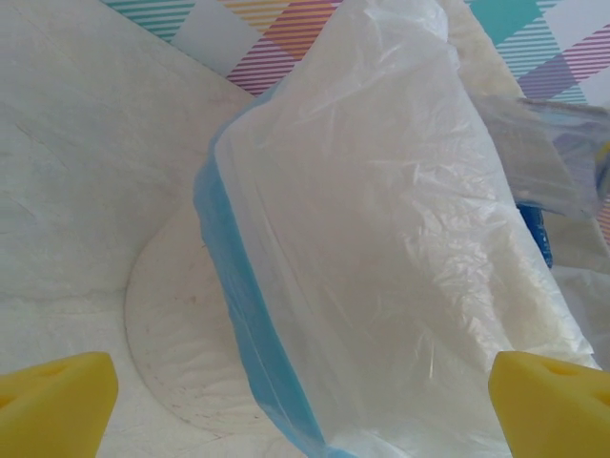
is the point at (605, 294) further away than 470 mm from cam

No.

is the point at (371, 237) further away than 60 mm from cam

Yes.

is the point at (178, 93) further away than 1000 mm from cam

No.

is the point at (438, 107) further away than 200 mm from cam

No.

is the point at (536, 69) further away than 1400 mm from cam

No.

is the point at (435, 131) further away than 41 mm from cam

Yes.

